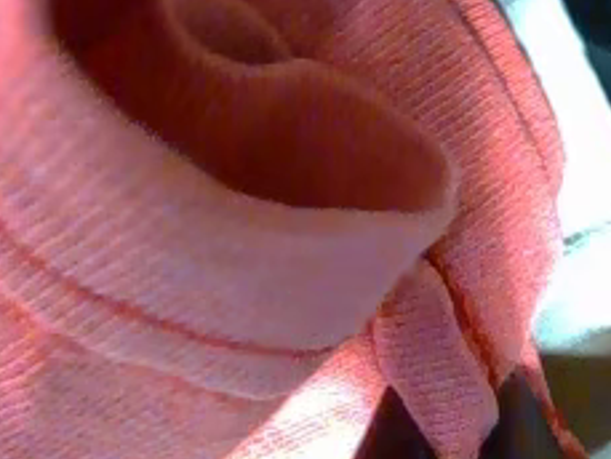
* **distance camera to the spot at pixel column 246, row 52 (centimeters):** 7.1
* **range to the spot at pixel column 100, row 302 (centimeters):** 7.1
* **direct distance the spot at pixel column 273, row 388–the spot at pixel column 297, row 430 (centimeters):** 1.9
